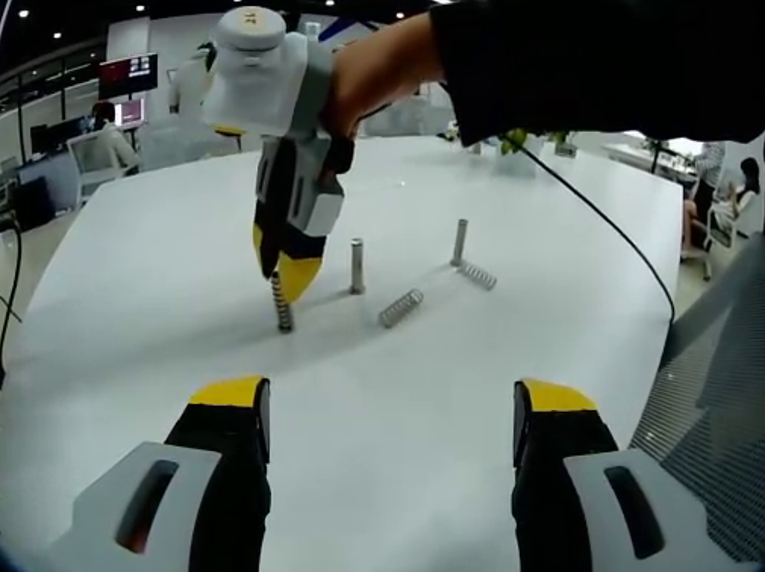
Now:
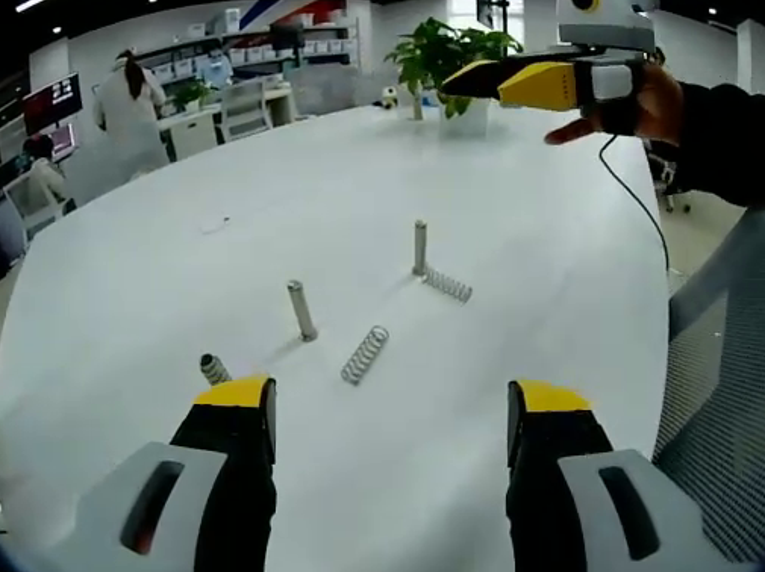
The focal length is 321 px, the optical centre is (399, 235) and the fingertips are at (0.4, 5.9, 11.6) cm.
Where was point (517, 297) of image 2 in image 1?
[534, 294]
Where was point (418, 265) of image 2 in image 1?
[456, 257]
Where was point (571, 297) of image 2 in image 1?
[582, 304]
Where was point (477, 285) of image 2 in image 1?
[502, 278]
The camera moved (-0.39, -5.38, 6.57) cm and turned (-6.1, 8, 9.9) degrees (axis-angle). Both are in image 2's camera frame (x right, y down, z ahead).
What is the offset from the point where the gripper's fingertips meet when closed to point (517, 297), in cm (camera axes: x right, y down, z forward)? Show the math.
Same point in image 1: (534, 294)
Lens distortion: small
Without the rotation = (534, 294) rotated by (6.1, -8, -9.9) degrees = (488, 239)
Parallax in y = 239 - 297 = -58 px
Pixels from centre = 239 - 235 = 4 px
Depth = (focal length · move down - pixels from centre · move ahead) / parallax = (321 · (-5.38) - 4 · 6.57) / (-58) = (-1726.98 - 26.28) / (-58) = -1753.26 / (-58) = 30.2 cm
Right of the camera ≈ 11.8 cm
Down from the camera ≈ 6.2 cm
Offset = (right, down, depth) - fingertips = (11.8, 6.2, 30.2) - (0.4, 5.9, 11.6) = (11.4, 0.3, 18.6) cm
Between the fingers? no
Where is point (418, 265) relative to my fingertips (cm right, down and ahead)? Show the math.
Same point in image 1: (456, 257)
Lens distortion: small
Without the rotation = (456, 257) rotated by (6.1, -8, -9.9) degrees = (411, 217)
Parallax in y = 217 - 265 = -48 px
Pixels from centre = 217 - 235 = -18 px
Depth = (focal length · move down - pixels from centre · move ahead) / parallax = (321 · (-5.38) - (-18) · 6.57) / (-48) = (-1726.98 - (-118.26)) / (-48) = -1608.72 / (-48) = 33.5 cm
Right of the camera = (x - centre x) · depth / focal length = (418 - 399) · 33.5 / 321 = 2.0 cm
Down from the camera = (y - centre y) · depth / focal length = (265 - 235) · 33.5 / 321 = 3.1 cm
Offset = (right, down, depth) - fingertips = (2.0, 3.1, 33.5) - (0.4, 5.9, 11.6) = (1.6, -2.8, 21.9) cm
Between the fingers? no
